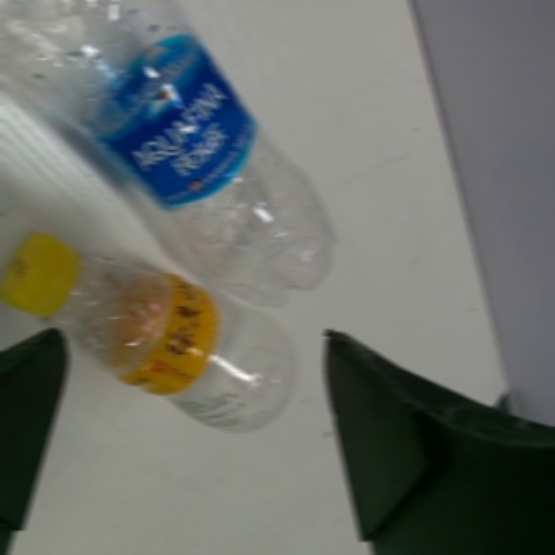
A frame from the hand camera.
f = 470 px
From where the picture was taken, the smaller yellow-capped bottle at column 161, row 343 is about 19.6 cm away.
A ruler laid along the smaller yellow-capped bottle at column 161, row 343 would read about 14.5 cm.
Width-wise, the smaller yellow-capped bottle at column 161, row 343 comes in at 5.3 cm.
